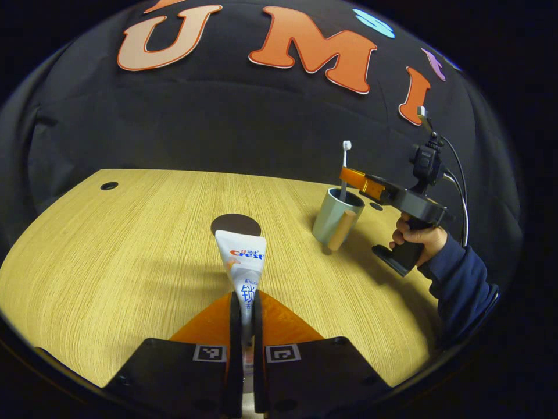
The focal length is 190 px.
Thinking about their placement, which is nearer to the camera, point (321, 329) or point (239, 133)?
point (321, 329)

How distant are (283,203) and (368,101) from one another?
0.598 meters

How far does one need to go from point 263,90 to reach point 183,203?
19.14 inches

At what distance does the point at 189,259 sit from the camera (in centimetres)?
29.5

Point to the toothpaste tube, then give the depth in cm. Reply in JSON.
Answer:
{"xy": [242, 267], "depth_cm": 13.2}

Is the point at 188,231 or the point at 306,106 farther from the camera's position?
the point at 306,106

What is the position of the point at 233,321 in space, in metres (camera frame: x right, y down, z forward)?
(-0.022, 0.072, 0.085)

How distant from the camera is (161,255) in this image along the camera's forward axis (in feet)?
0.927

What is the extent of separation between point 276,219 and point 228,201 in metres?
0.147

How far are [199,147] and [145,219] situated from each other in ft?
1.217

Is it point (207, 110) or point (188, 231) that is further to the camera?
point (207, 110)

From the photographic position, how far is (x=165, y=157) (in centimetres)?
58.1

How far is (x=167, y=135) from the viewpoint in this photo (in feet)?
1.718

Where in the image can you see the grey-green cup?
(335, 217)

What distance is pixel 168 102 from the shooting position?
441mm

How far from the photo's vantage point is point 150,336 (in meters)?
0.146

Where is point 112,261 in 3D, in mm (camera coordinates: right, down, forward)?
(-296, 109, 223)

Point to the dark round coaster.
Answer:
(236, 223)

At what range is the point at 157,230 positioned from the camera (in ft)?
1.108

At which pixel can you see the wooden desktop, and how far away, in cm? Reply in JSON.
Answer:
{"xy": [118, 261], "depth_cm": 23.0}

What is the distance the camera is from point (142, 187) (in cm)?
46.9
